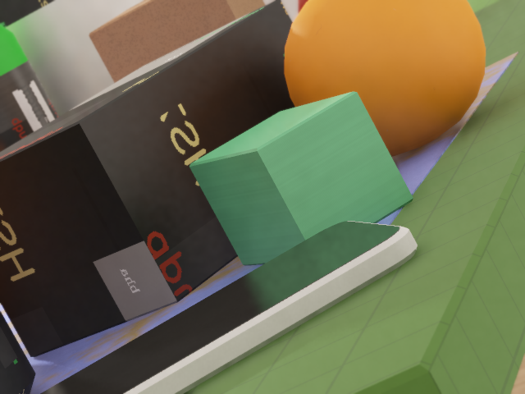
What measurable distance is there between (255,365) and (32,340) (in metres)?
0.221

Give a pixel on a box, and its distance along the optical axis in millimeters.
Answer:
[131,185], 708 millimeters

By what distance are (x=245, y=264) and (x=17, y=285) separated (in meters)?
0.091

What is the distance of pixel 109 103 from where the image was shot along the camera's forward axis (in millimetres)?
713

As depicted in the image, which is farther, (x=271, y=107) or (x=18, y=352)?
(x=271, y=107)

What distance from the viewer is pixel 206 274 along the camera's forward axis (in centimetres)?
72.1

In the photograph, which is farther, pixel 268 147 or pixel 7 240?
pixel 7 240

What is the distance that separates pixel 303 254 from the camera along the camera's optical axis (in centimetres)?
61.6

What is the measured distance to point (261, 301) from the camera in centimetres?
57.9

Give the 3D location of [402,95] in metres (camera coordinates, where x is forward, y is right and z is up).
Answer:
(0.727, 0.048, 0.035)

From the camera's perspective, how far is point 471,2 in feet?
3.890

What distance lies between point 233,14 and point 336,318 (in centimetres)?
37.6

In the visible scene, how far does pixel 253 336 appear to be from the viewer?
1.840ft

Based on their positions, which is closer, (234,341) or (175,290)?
(234,341)

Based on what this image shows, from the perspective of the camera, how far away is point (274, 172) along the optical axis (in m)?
0.643

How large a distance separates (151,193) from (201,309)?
0.340 ft

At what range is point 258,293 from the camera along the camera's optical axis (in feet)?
1.946

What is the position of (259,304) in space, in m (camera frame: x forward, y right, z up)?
(0.575, -0.001, -0.029)
